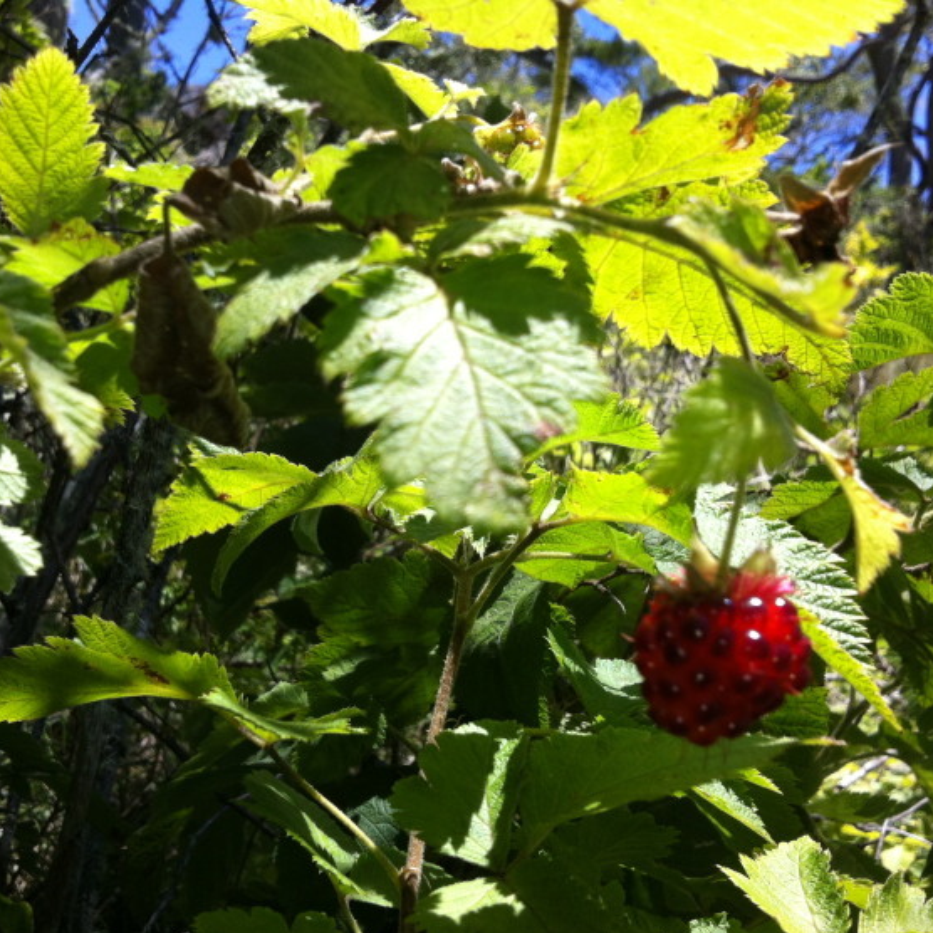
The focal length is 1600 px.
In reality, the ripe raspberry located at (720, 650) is 19 mm wide.
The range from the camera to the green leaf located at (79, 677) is 225 mm.
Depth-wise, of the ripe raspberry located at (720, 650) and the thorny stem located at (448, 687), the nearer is the ripe raspberry.
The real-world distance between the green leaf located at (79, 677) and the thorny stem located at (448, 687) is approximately 53 mm.
